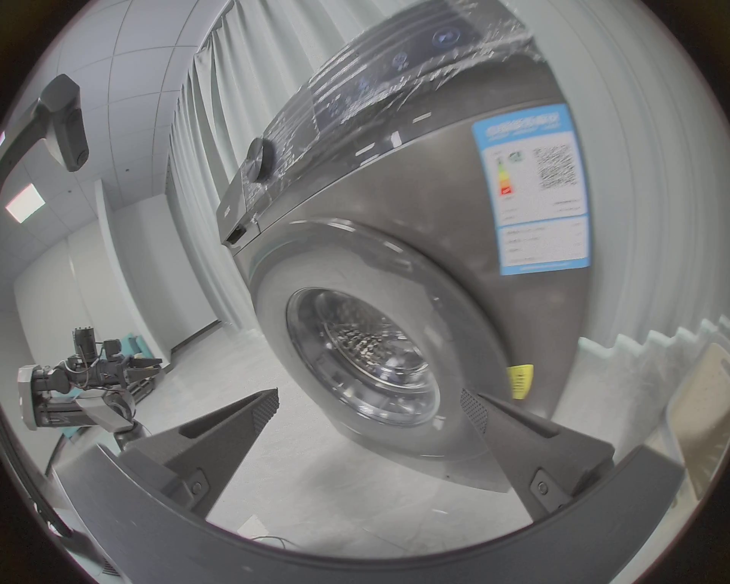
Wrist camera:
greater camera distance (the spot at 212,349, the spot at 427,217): the spot at 212,349
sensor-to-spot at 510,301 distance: 138 millimetres
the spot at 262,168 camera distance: 195 millimetres
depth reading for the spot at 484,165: 105 millimetres
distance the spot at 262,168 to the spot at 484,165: 229 millimetres
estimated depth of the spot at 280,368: 1230 millimetres
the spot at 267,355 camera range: 1480 millimetres
